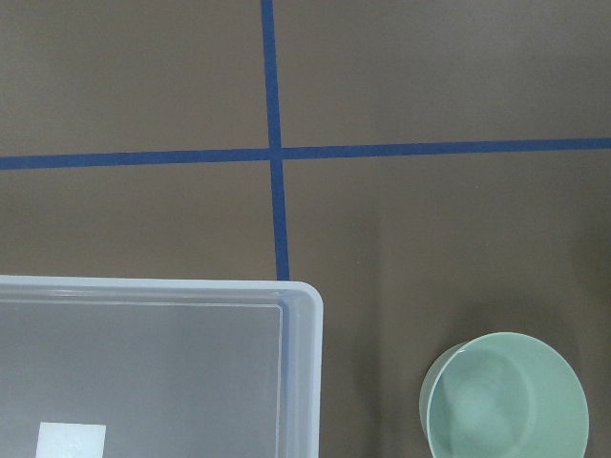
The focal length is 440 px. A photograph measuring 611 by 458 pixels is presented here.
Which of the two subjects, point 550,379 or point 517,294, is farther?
point 517,294

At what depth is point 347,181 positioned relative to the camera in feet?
1.19

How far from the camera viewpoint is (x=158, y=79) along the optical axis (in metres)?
0.35

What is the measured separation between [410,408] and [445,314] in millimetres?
79

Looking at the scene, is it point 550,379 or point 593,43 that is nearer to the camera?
point 550,379

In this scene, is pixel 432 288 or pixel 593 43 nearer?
pixel 432 288

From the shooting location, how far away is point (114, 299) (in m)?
0.33

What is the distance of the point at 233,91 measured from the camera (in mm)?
361

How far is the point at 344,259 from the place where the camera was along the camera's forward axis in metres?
0.35

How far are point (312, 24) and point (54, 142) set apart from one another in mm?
229

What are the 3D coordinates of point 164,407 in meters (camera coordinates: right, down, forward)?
(-0.103, 0.128, 0.322)

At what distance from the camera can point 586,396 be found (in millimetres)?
364

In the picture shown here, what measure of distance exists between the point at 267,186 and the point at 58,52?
7.70 inches

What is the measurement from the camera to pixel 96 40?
1.160 feet

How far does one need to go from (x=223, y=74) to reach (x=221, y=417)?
10.51 inches

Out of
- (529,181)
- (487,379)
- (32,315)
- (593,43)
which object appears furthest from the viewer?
(593,43)

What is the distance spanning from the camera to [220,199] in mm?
348

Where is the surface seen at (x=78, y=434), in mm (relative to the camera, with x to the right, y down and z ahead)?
(-161, 144, 313)

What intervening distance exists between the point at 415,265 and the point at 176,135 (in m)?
0.22

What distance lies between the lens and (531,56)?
1.305 feet

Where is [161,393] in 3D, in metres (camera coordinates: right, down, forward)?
(-0.105, 0.118, 0.323)

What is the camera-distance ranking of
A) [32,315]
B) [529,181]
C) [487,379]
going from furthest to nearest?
[529,181], [487,379], [32,315]
